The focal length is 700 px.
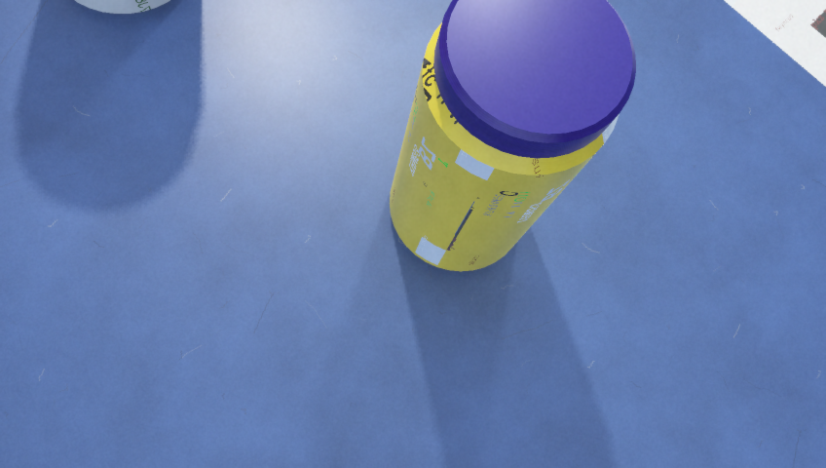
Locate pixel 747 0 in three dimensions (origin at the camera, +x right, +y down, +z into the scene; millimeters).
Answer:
(197, -137, 414)

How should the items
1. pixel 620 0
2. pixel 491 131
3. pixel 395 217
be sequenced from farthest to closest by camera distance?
pixel 620 0, pixel 395 217, pixel 491 131

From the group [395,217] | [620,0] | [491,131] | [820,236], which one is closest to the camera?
[491,131]

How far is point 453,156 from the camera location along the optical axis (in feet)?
0.75

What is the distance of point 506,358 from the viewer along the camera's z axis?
1.088ft

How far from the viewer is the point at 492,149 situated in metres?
0.22

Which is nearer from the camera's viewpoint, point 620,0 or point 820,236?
point 820,236

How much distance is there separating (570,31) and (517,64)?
2.1 centimetres

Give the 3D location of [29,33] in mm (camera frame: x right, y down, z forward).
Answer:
(-192, -100, 352)

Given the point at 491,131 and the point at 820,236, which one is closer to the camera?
the point at 491,131

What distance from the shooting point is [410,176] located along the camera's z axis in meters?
0.28

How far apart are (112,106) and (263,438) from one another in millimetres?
177

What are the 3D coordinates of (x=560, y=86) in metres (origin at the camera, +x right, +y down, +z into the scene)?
(0.044, -0.044, 0.210)

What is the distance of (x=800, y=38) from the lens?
410 millimetres

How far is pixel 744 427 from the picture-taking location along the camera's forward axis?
1.100 ft

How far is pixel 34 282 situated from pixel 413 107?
0.19 metres

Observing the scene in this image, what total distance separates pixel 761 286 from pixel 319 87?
24.8cm

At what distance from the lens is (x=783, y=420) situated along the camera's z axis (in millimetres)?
339

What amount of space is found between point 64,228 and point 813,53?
1.360 feet

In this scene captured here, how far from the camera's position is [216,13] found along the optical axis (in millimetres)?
369

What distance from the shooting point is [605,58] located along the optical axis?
215 mm

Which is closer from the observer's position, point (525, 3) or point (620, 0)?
point (525, 3)
